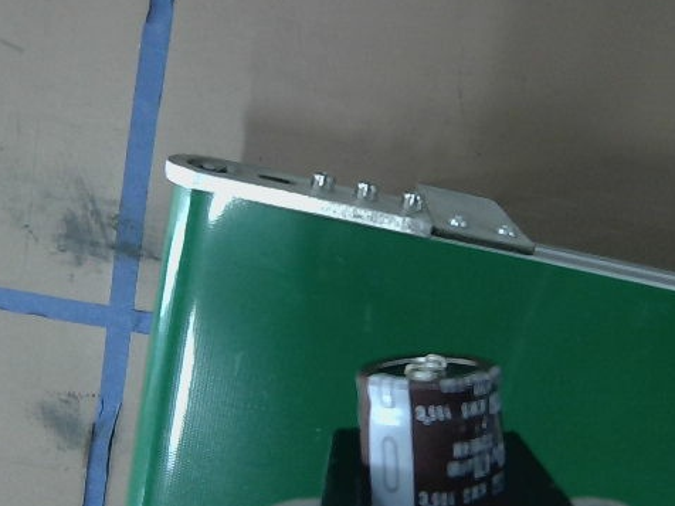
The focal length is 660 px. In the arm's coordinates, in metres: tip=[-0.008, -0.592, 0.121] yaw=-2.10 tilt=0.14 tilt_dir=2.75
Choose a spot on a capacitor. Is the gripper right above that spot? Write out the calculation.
Capacitor: at (427, 408)
Going straight down, the gripper lands at: (400, 300)
Offset right in the image ~ -0.004 m
Offset up in the image ~ 0.034 m (as if seen from straight overhead; perspective puts the point's pixel below the landing spot)
Image right, in the arm's axes = (cos(yaw), sin(yaw)) = (cos(-2.10), sin(-2.10)) = (-0.505, -0.863)
Image up, in the arm's axes = (-sin(yaw), cos(yaw)) = (0.863, -0.505)
Move = offset right * image right + offset up * image up = -0.004 * (-0.505, -0.863) + 0.034 * (0.863, -0.505) = (0.031, -0.014) m
Target = tip + move = (-0.008, -0.592) + (0.031, -0.014) = (0.023, -0.606) m
Length of the move = sqrt(0.031**2 + (-0.014)**2) = 0.034 m
Lined up (within 0.02 m)? 0.034 >= 0.02, so no
